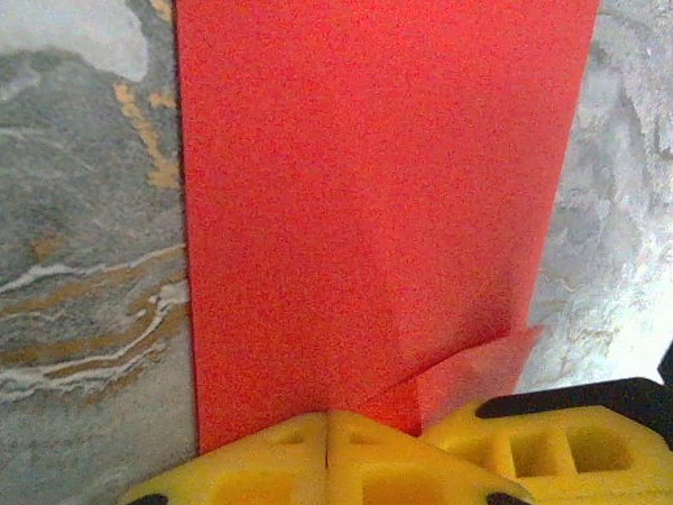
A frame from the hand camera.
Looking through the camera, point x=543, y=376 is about 17.6 centimeters away.
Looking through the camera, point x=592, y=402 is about 10.8 centimeters away.
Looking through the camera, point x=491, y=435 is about 10.9 centimeters away.
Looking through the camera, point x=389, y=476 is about 7.1 centimeters away.
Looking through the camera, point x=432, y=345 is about 11.2 centimeters away.
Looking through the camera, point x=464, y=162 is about 9.8 centimeters away.
